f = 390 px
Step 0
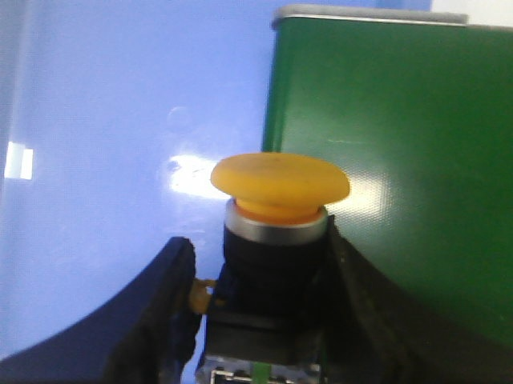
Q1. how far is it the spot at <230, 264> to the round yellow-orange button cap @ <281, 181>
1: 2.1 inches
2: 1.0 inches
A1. 2

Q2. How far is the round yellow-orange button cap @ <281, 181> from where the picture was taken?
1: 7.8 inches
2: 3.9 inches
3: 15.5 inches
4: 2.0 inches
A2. 2

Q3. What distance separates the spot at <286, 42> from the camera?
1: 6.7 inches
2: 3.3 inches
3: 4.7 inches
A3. 1

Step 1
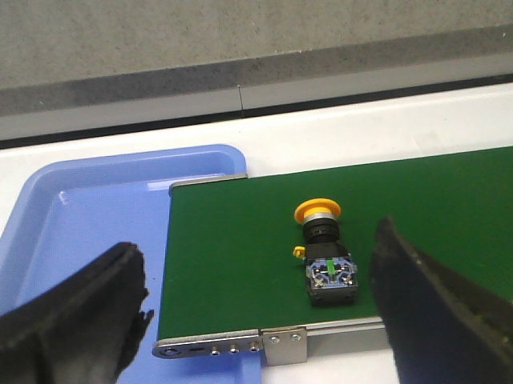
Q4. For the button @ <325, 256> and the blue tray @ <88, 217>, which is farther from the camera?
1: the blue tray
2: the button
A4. 1

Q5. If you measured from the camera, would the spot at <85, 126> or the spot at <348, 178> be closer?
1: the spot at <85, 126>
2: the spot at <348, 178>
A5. 2

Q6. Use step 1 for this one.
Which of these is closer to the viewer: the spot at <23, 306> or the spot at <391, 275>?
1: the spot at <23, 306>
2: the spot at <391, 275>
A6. 1

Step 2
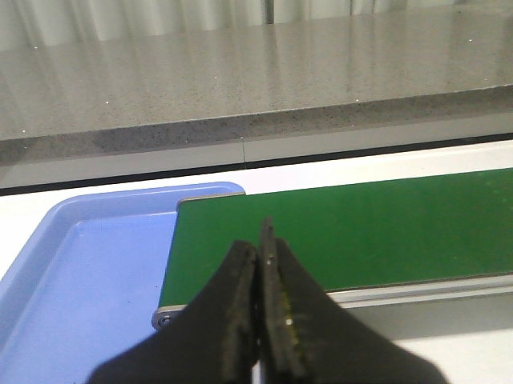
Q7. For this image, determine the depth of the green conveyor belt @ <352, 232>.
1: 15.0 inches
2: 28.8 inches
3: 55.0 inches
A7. 1

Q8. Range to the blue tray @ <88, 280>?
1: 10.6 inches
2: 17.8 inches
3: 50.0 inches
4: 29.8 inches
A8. 2

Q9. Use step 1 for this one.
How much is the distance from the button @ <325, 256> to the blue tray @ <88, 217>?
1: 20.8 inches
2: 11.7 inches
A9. 2

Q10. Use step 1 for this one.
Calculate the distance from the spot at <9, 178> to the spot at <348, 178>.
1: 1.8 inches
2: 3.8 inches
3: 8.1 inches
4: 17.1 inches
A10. 4

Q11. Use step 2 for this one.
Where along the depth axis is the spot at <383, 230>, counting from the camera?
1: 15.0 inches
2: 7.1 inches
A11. 1

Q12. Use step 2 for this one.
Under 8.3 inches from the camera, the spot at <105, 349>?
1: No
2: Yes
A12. 1

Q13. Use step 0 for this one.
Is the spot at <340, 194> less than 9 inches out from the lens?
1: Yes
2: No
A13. 1

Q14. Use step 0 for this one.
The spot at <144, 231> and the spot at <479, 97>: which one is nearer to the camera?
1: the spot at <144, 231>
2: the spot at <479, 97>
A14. 2

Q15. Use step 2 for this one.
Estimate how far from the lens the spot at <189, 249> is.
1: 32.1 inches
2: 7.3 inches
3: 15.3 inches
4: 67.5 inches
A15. 3

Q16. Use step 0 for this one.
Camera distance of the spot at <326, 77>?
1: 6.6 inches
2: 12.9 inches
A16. 1

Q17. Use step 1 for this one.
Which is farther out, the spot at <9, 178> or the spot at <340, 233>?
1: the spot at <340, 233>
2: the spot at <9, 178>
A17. 2

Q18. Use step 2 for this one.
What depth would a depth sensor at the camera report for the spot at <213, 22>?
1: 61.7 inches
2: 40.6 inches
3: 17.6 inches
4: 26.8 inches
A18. 2

